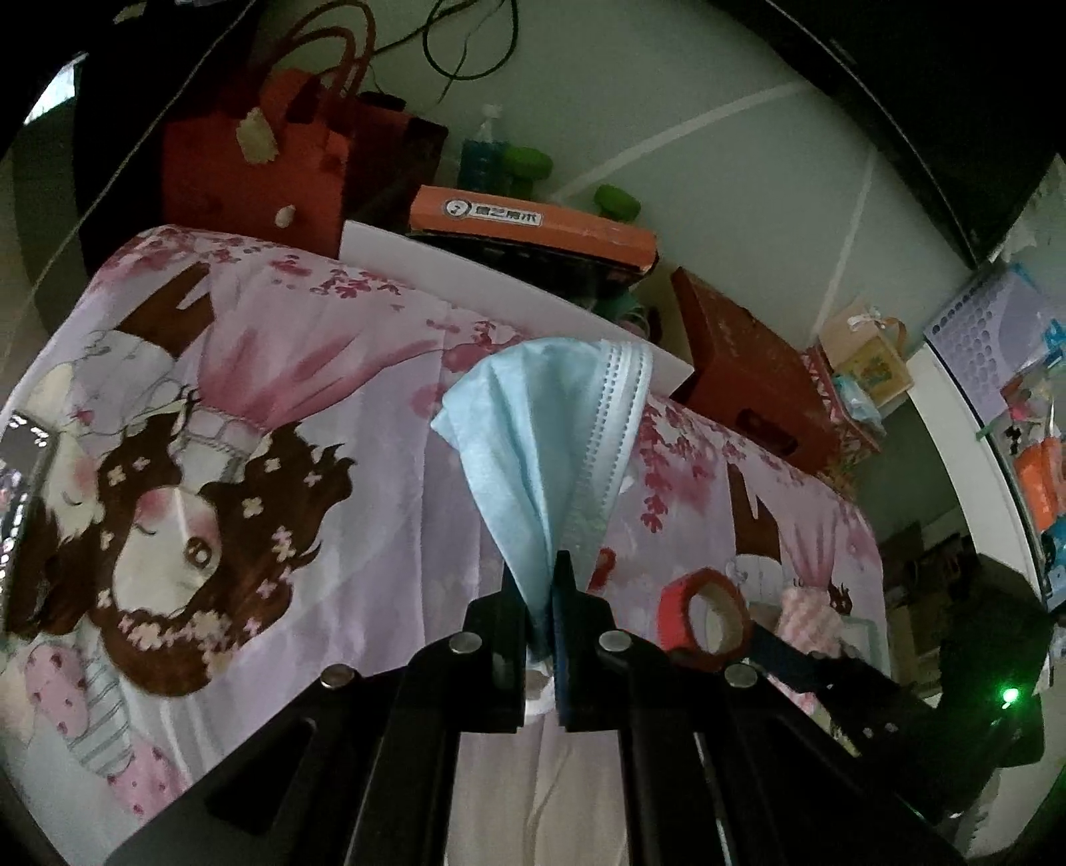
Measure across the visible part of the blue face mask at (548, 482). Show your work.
True size ≈ 4.4 cm
Opposite edges: (460, 455), (614, 503)
Size in pixels = √((614 - 460)² + (503 - 455)²) = 161 px
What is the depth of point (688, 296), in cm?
56.8
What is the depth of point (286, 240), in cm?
34.2
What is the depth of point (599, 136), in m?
0.47
